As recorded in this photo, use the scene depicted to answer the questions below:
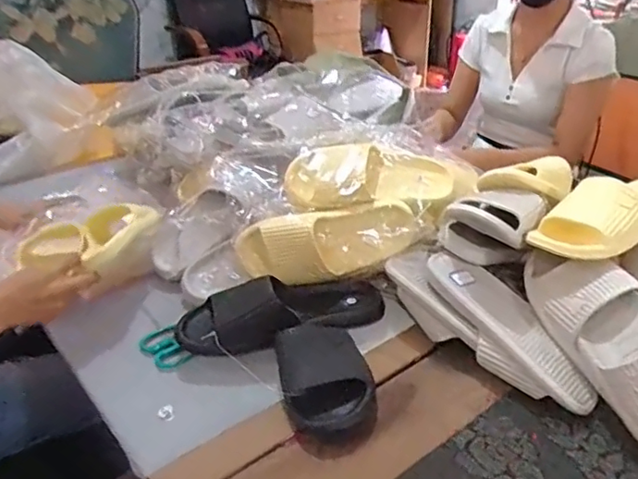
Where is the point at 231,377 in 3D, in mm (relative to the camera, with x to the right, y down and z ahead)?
(-111, 176, 738)

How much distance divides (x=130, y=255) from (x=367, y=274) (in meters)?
0.35

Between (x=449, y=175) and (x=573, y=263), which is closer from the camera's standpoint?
(x=573, y=263)

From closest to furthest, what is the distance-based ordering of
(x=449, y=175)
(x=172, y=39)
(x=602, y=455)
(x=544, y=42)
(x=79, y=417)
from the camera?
1. (x=602, y=455)
2. (x=449, y=175)
3. (x=79, y=417)
4. (x=544, y=42)
5. (x=172, y=39)

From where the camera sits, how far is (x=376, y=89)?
6.122 feet

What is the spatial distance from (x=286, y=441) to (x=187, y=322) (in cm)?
21.9

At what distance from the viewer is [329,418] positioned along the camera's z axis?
652 millimetres

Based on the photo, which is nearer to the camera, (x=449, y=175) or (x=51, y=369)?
(x=449, y=175)

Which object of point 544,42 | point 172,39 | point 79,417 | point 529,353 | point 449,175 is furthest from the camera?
point 172,39

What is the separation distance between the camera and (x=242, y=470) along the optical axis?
62.1 cm

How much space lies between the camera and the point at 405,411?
69.5 cm

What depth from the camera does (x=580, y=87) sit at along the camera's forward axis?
1355mm

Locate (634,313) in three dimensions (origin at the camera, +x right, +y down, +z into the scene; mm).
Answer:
(371, 87, 681)

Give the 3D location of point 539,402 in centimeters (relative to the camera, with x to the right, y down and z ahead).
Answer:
(26.2, 19.4, 68.8)

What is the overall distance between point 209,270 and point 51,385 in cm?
37.7

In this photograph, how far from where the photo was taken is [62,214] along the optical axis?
999 millimetres

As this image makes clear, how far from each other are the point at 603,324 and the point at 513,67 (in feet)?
2.91

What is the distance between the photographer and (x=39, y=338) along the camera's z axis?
0.96 meters

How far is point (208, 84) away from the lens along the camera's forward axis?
1.19 meters

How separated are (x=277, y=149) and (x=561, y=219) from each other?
1.348 feet

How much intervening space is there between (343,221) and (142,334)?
0.32 meters

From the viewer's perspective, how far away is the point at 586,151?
1.48 metres

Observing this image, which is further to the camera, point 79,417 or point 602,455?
point 79,417
